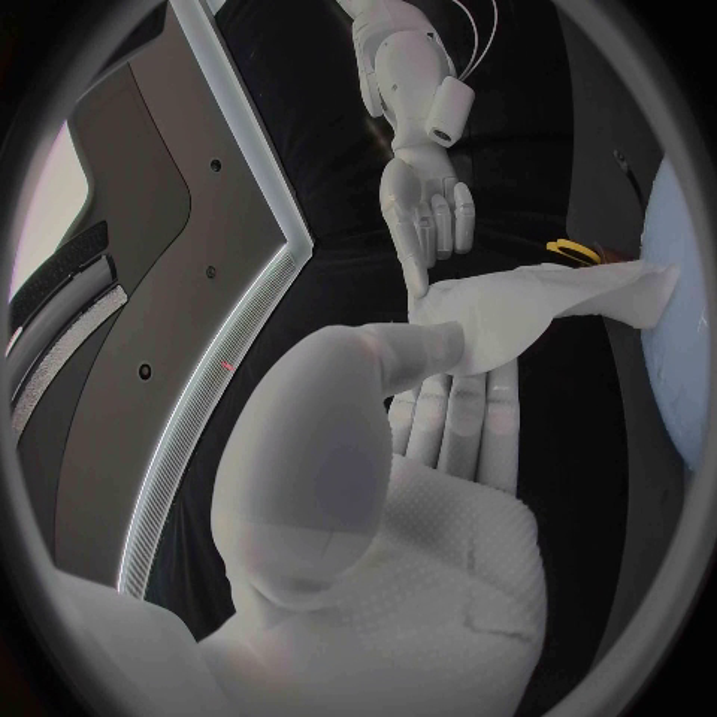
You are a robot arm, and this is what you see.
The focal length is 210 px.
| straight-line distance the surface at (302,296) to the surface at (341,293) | 0.33 m |
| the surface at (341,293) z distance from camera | 1.14 m |
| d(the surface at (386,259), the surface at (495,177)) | 0.71 m |
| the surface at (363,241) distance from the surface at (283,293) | 0.67 m |
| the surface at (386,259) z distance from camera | 1.11 m |
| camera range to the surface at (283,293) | 1.44 m |
